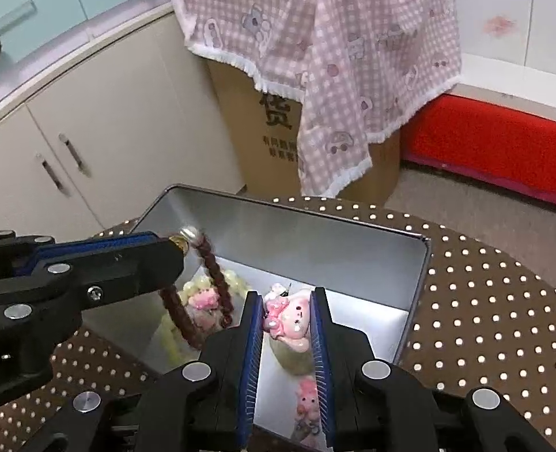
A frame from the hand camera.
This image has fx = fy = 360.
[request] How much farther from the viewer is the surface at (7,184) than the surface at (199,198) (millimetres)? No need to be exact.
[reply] 411 millimeters
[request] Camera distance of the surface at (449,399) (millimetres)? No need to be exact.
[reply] 70 millimeters
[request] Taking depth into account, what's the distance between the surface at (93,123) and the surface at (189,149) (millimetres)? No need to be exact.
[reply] 335 millimeters
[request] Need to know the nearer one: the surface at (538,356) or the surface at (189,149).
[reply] The surface at (538,356)
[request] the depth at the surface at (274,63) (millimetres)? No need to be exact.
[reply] 693 millimeters
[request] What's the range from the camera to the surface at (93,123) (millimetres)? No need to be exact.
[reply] 741 millimeters
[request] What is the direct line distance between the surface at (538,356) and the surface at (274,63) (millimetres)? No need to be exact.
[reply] 700 millimeters
